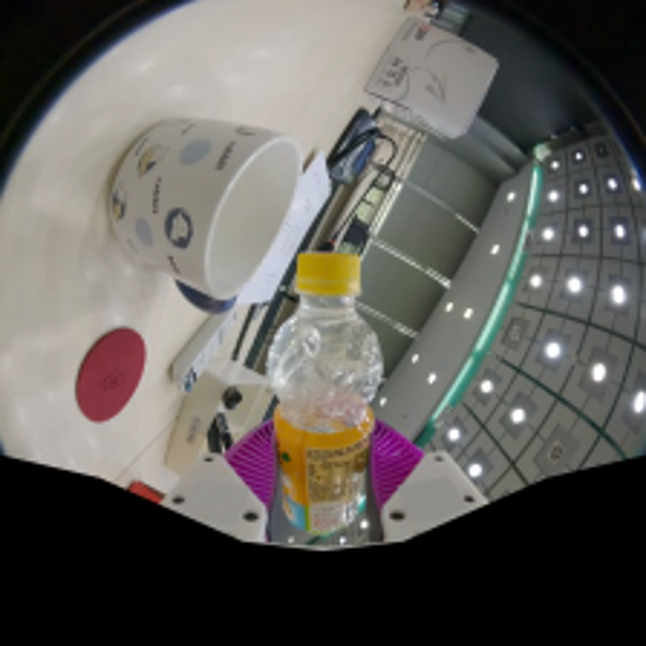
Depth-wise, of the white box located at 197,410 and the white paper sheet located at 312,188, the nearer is the white box.
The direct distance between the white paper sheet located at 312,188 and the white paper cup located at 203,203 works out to 42.0 centimeters.
